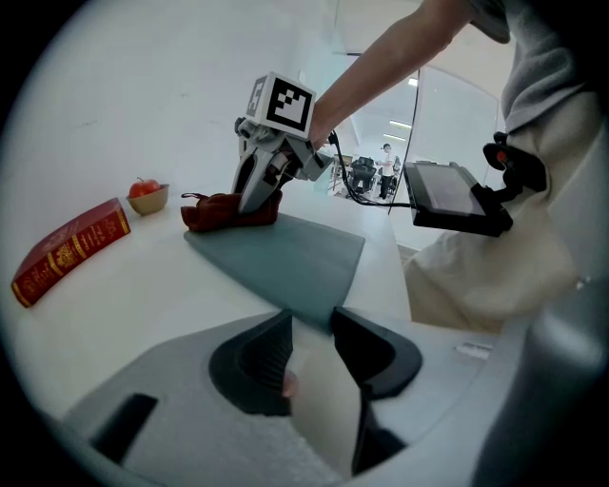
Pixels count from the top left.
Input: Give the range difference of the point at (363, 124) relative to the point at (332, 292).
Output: 2400 mm.
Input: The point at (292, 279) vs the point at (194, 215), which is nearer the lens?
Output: The point at (292, 279).
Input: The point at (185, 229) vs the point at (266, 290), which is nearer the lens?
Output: The point at (266, 290).
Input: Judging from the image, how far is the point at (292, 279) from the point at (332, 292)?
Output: 43 mm.
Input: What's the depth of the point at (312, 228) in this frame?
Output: 242 mm.
